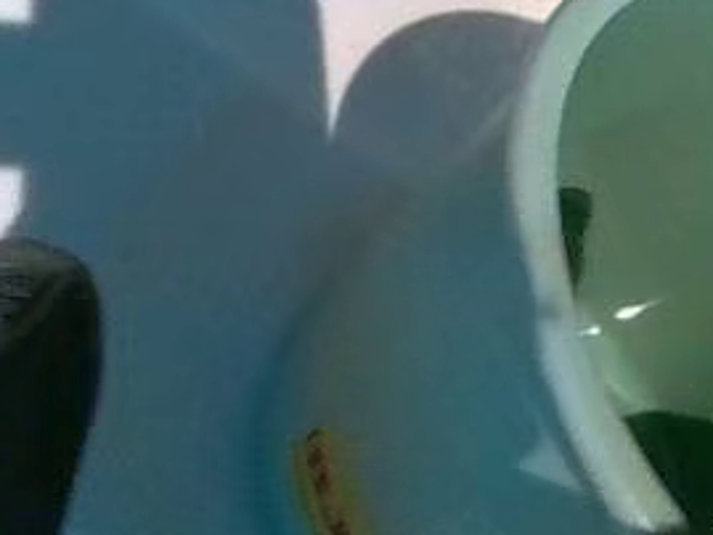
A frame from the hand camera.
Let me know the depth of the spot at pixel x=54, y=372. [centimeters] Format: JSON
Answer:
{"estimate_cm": 8.9}
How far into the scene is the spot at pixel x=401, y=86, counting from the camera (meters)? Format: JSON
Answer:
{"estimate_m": 0.186}
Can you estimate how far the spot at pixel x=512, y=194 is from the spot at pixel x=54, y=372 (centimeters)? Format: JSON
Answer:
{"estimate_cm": 4.1}
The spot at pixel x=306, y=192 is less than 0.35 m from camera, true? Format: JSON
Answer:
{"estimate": true}
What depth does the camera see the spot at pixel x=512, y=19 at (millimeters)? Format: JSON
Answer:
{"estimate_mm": 202}
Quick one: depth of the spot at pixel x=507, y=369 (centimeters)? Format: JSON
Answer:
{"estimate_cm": 9.4}
